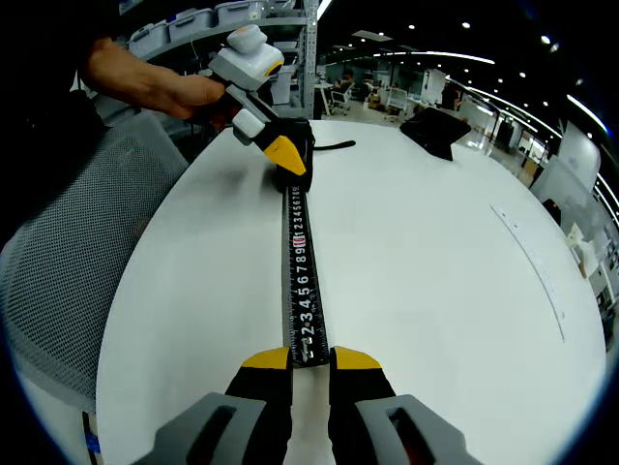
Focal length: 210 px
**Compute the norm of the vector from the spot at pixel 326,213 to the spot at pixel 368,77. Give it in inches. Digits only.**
227.7

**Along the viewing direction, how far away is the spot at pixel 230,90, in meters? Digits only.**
0.161

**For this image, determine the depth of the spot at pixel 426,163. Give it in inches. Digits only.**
14.5

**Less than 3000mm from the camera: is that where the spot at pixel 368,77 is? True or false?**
false

